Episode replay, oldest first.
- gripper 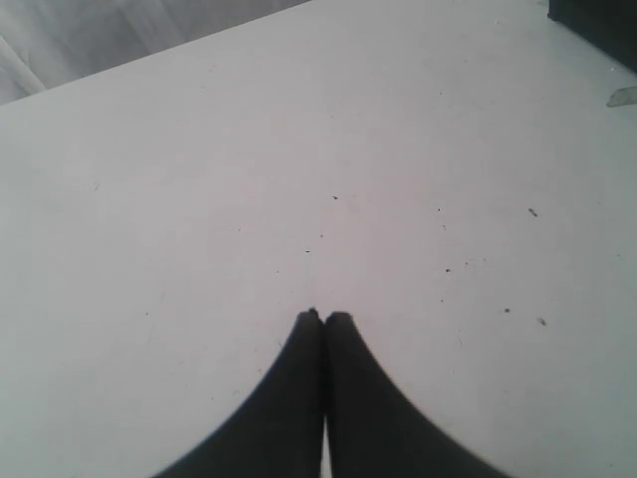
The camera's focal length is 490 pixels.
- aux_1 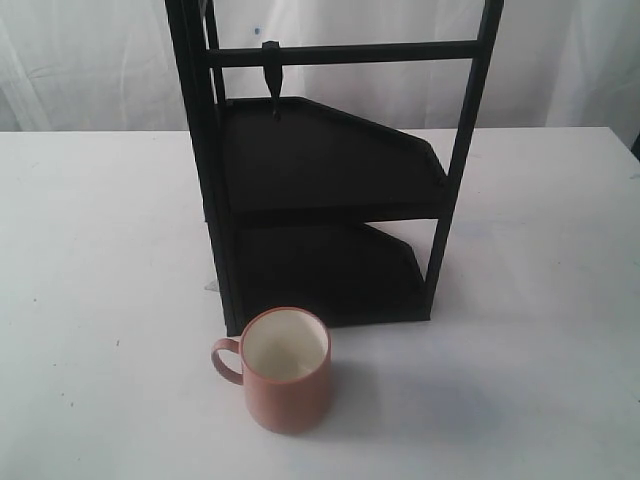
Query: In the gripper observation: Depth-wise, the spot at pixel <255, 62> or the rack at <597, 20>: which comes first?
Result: The rack at <597, 20>
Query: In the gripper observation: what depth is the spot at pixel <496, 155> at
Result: 369mm
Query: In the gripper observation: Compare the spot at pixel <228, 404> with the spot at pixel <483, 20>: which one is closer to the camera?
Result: The spot at pixel <228, 404>
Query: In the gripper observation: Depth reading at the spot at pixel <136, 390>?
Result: 302mm
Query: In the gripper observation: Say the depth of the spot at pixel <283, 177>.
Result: 419mm
